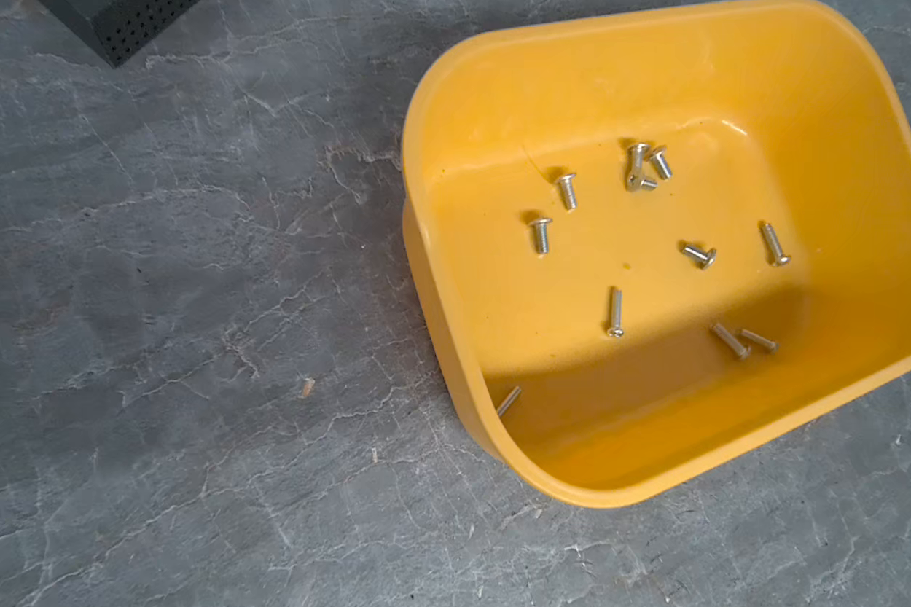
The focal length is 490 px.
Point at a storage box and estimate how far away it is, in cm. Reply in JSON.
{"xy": [852, 179], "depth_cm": 25.2}
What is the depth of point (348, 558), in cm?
20.3
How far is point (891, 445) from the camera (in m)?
0.291
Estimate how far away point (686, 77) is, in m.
0.242
